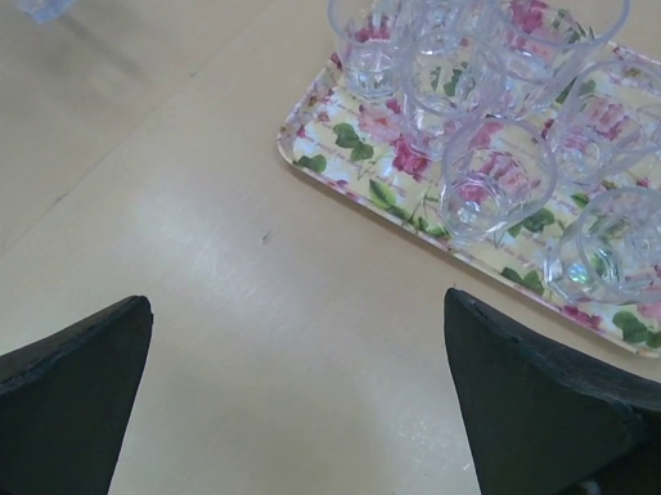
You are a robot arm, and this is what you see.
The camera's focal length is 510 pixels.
**Question:** i need the depth for the surface at (329, 113)
Reply in plain English.
**Answer:** By my estimate, the surface at (329, 113) is 382mm from the camera.

**Question:** i need the depth for the surface at (297, 49)
Reply in plain English.
**Answer:** By my estimate, the surface at (297, 49) is 405mm from the camera.

**Question:** i need the depth for the surface at (120, 184)
Reply in plain English.
**Answer:** By my estimate, the surface at (120, 184) is 368mm from the camera.

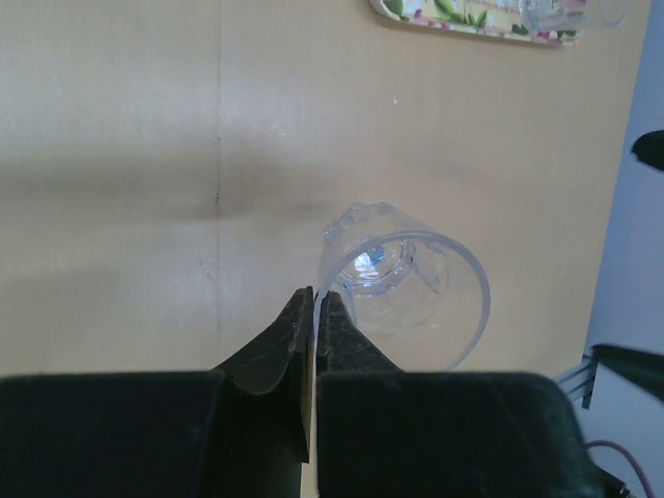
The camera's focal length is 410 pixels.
**Question:** i need the depth for the surface at (605, 443)
Reply in plain English.
**Answer:** By my estimate, the surface at (605, 443) is 661mm from the camera.

**Question:** i need the depth for the surface at (100, 146)
Reply in plain English.
**Answer:** By my estimate, the surface at (100, 146) is 203mm from the camera.

**Question:** i need the depth for the surface at (220, 18)
Reply in plain English.
**Answer:** By my estimate, the surface at (220, 18) is 225mm from the camera.

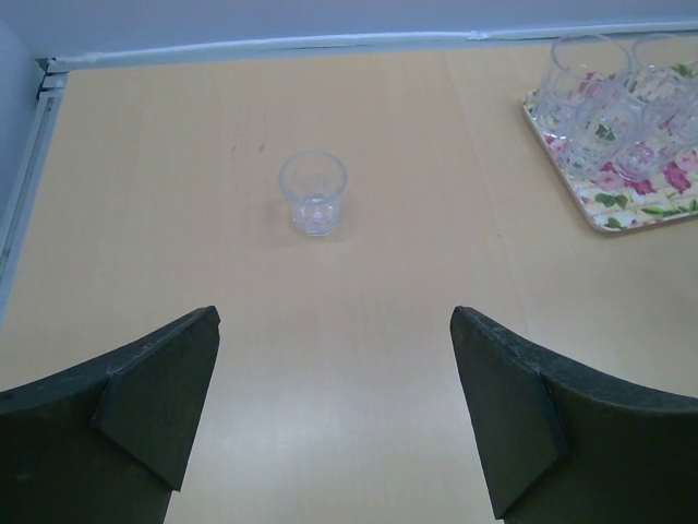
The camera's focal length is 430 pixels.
**Question:** i need the depth for the surface at (419, 168)
Reply in plain English.
**Answer:** By my estimate, the surface at (419, 168) is 496mm from the camera.

**Question:** i need the depth for the surface at (130, 276)
Reply in plain English.
**Answer:** By my estimate, the surface at (130, 276) is 427mm from the camera.

**Question:** i need the depth for the surface at (195, 294)
Reply in plain English.
**Answer:** By my estimate, the surface at (195, 294) is 420mm from the camera.

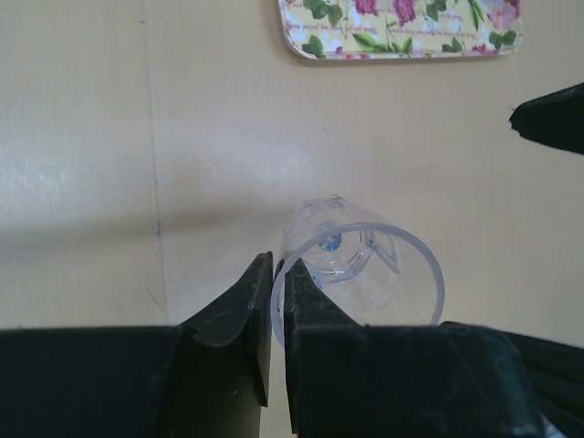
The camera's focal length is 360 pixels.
**Question:** i need the depth for the surface at (48, 306)
Reply in plain English.
**Answer:** By my estimate, the surface at (48, 306) is 216mm from the camera.

**Question:** i need the depth for the surface at (128, 257)
Reply in plain English.
**Answer:** By my estimate, the surface at (128, 257) is 236mm from the camera.

**Question:** i need the depth for the surface at (49, 163)
Reply in plain English.
**Answer:** By my estimate, the surface at (49, 163) is 213mm from the camera.

